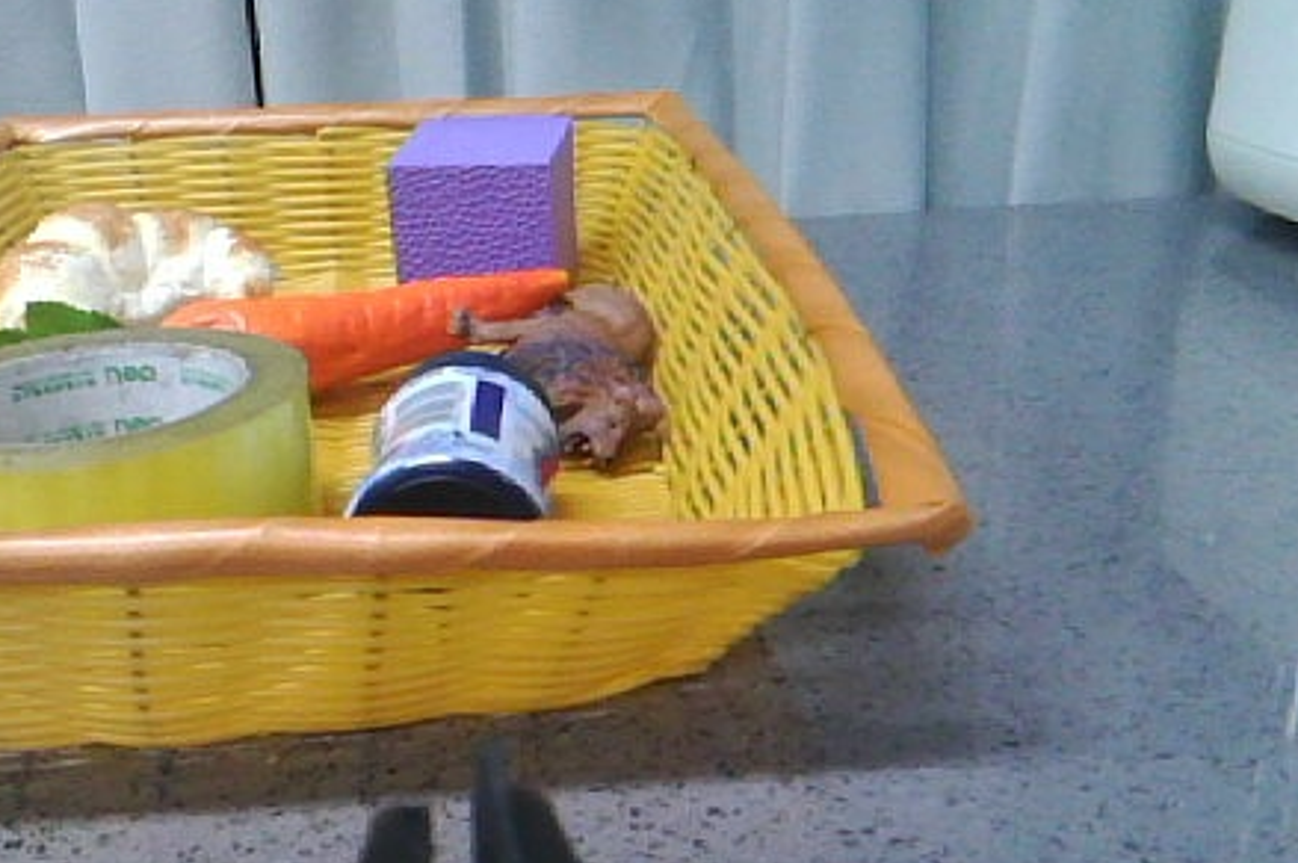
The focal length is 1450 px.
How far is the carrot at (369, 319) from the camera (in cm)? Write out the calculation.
Actual size ~ 2.8 cm
Edge pixels: (366, 290), (375, 375)
Apparent size = sqrt((375 - 366)**2 + (375 - 290)**2) = 85 px
Depth = focal length * actual size / apparent size = 1450 * 2.8 / 85 = 47.8 cm
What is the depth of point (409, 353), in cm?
47.8
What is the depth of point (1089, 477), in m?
0.417
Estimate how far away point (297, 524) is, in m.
0.257
